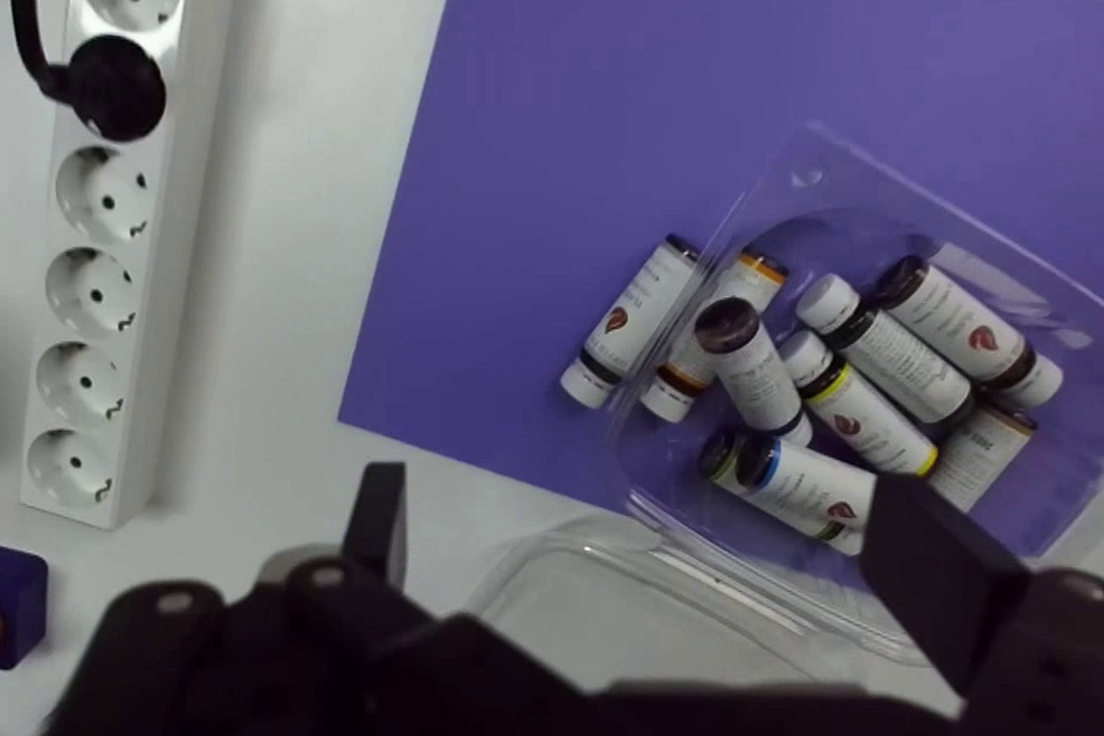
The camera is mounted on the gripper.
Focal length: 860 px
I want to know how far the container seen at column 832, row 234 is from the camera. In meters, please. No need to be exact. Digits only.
0.35

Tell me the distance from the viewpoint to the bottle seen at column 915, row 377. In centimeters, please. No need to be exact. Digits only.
35

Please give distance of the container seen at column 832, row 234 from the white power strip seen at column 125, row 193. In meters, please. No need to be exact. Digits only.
0.29

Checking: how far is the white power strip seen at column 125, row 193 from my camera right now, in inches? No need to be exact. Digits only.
14

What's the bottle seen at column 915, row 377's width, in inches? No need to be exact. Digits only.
1

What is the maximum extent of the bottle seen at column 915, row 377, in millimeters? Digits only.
86

